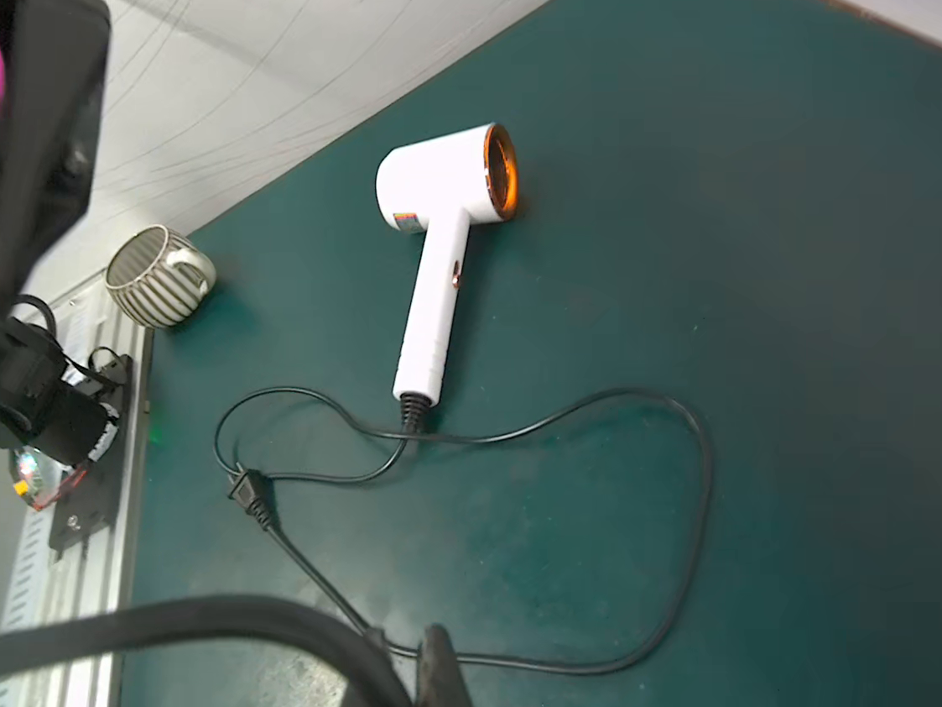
From the camera's viewpoint, the closer of the white hair dryer and the striped mug is the white hair dryer.
The striped mug is roughly 114 mm across.
